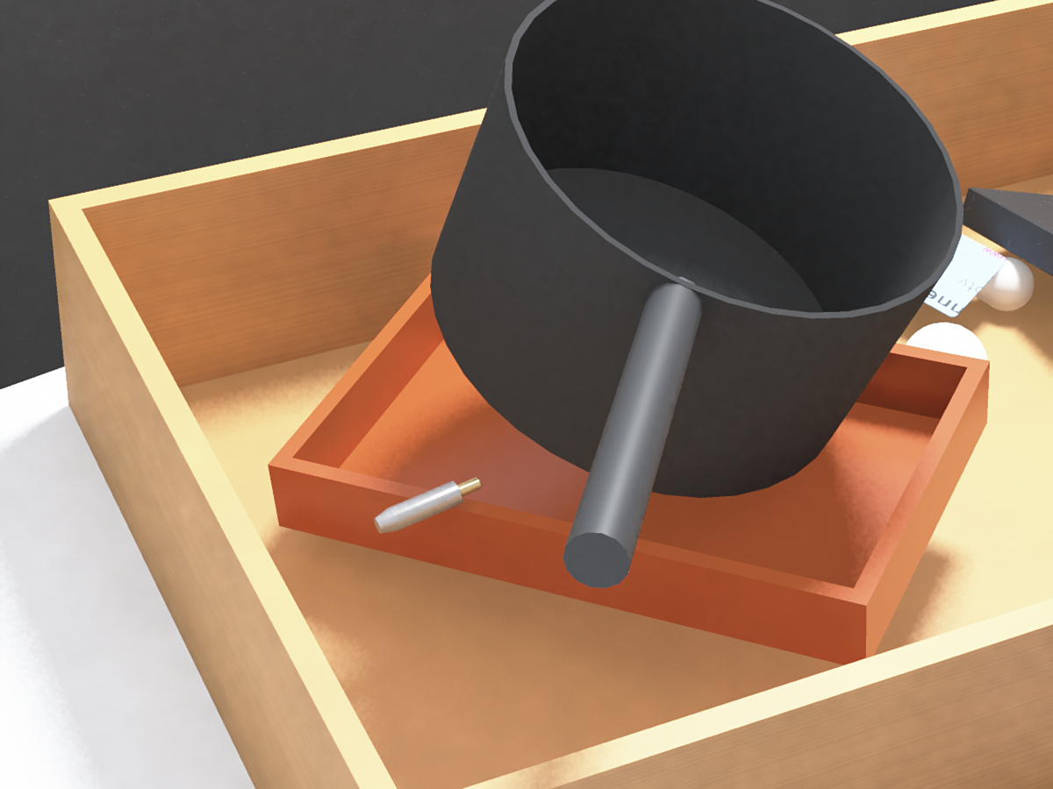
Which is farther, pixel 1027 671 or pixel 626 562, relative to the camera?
pixel 1027 671

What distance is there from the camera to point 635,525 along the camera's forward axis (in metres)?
0.756

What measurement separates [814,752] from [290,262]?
39.4 centimetres

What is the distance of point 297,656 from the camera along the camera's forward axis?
2.774 ft

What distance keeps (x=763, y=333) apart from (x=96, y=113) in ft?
1.971

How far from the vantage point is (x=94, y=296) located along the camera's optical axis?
3.323ft

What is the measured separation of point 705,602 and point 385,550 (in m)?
0.151

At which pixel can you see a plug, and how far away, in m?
(425,505), 0.978 m

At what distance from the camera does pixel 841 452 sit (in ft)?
3.439

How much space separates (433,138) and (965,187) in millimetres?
343

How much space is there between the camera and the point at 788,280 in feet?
3.530

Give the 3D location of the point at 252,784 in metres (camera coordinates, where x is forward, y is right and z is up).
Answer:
(0.954, -0.112, -0.159)

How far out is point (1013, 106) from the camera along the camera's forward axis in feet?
4.189

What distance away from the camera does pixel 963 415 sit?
1013 mm

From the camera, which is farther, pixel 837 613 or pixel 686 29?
pixel 686 29

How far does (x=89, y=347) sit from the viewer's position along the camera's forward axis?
41.36 inches

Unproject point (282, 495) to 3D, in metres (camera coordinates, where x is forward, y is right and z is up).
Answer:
(1.030, -0.107, -0.045)

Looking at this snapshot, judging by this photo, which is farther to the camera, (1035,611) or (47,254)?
(47,254)
